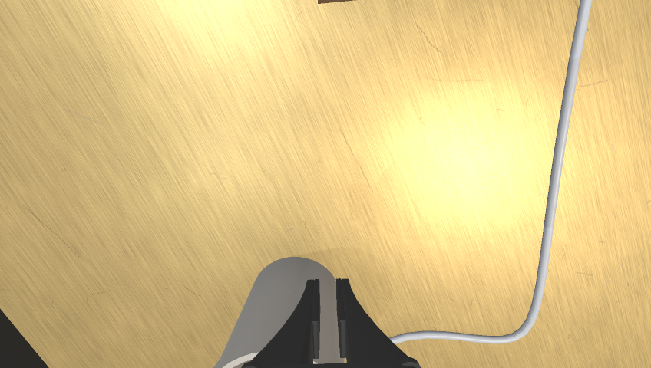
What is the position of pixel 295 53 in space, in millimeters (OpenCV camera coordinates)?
(-18, -81, 169)

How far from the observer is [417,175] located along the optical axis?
0.613 ft

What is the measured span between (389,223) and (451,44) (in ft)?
0.399

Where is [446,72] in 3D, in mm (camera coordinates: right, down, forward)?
(76, -70, 171)

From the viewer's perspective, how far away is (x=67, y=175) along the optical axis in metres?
0.189

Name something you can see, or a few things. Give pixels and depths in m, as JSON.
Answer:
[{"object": "mug", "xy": [276, 308], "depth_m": 0.147}]

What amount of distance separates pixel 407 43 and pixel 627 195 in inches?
7.31

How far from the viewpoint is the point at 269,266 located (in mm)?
199

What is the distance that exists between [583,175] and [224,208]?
0.249 m

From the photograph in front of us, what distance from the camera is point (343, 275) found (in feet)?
0.673

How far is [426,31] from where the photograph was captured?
166mm

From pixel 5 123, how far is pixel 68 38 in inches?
2.90

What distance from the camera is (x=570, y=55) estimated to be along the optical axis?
0.544 feet

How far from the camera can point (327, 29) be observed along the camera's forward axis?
16.6 cm

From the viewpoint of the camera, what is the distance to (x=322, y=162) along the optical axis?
0.607ft

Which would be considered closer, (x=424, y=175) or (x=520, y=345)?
(x=424, y=175)

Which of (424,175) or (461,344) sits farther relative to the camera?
(461,344)
